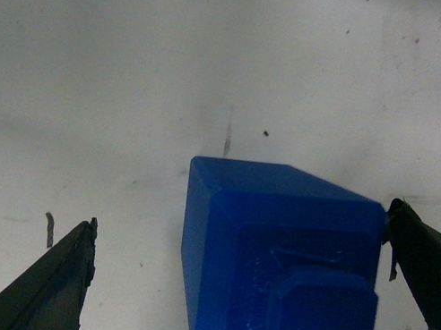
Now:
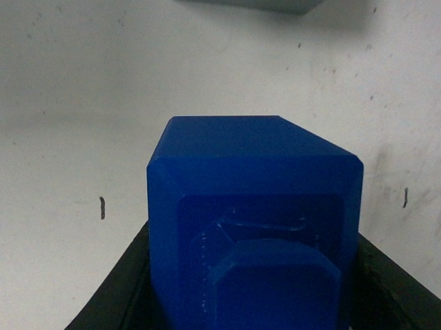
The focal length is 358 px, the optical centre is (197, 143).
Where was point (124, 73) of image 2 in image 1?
[95, 21]
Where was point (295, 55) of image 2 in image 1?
[361, 13]
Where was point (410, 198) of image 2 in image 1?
out of view
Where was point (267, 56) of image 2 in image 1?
[319, 11]
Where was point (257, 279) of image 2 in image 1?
on the gripper
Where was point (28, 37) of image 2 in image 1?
out of view
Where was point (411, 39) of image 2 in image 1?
out of view
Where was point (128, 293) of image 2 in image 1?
on the gripper
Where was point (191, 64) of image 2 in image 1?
[202, 14]
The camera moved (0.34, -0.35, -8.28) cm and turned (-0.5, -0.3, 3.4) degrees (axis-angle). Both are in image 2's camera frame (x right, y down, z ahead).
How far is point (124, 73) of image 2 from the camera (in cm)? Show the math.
Same point in image 1: (95, 21)
Lens distortion: small
Corrected for the turn = (95, 21) rotated by (0.5, 0.3, -3.4) degrees = (90, 24)
Disparity in y = 24 - 73 = -49 px
Pixels from centre = 24 - 143 = -119 px
Depth = (focal length × move down - pixels from centre × move ahead) / disparity = (358 × (-0.35) - (-119) × (-8.28)) / (-49) = (-125.3 - 985.32) / (-49) = -1110.62 / (-49) = 22.7 cm
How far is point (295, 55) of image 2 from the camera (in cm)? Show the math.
Same point in image 1: (361, 13)
Lens distortion: small
Corrected for the turn = (361, 13) rotated by (0.5, 0.3, -3.4) degrees = (356, 0)
Disparity in x = 356 - 295 = 61 px
Pixels from centre = 356 - 197 = 159 px
Depth = (focal length × move right - pixels from centre × move ahead) / disparity = (358 × 0.34 - 159 × (-8.28)) / 61 = (121.72 - (-1316.52)) / 61 = 1438.24 / 61 = 23.6 cm
